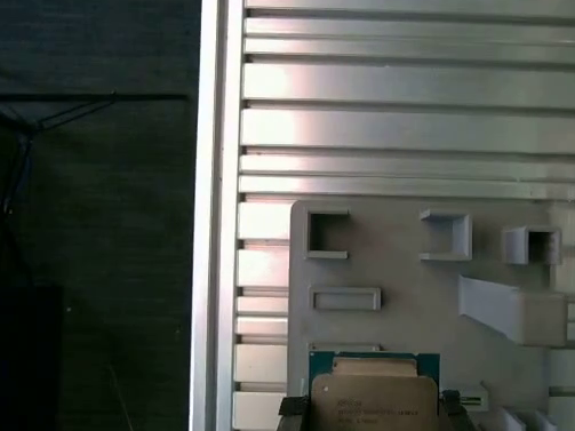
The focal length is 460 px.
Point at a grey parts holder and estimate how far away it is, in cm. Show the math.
Position in the image: (532, 318)
Opposite edges: (507, 337), (516, 287)
Apparent size = sqrt((516 - 507)^2 + (337 - 287)^2) = 51 px
Real size ≈ 2.8 cm
Depth = focal length * real size / apparent size = 460 * 2.8 / 51 = 25.3 cm
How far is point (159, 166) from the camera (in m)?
1.25
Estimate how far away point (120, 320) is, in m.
1.23
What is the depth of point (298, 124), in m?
0.39
